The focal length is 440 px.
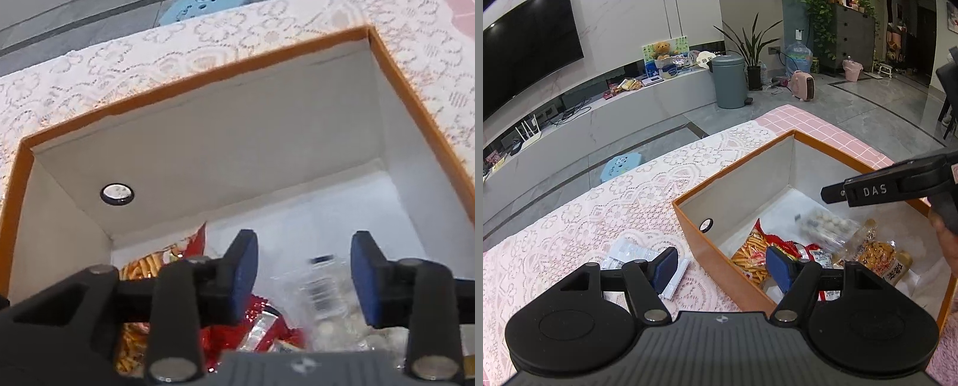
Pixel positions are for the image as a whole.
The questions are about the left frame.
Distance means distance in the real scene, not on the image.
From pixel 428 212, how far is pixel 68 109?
1.218 feet

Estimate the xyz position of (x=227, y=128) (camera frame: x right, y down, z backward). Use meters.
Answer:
(-0.005, -0.036, -0.250)

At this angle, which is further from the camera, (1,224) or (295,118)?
(295,118)

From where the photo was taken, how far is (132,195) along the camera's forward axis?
287 millimetres

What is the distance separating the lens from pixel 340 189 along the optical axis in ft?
0.948

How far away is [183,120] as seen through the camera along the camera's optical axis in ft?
0.791

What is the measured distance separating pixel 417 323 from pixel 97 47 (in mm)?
517

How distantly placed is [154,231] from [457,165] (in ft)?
0.715

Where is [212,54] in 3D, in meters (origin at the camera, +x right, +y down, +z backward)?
(-0.027, -0.132, -0.420)

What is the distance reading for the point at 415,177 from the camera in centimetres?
21.6

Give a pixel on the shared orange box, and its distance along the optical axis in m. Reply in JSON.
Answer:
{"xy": [410, 98], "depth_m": 0.180}

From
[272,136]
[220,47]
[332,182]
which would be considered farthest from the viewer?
[220,47]

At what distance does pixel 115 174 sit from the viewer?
0.269 m

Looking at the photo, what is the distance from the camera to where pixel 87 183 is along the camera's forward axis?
0.891ft

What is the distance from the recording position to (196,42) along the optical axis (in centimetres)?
44.2

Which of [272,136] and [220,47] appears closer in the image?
[272,136]

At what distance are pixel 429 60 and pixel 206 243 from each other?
231 millimetres

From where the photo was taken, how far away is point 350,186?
28.7 cm
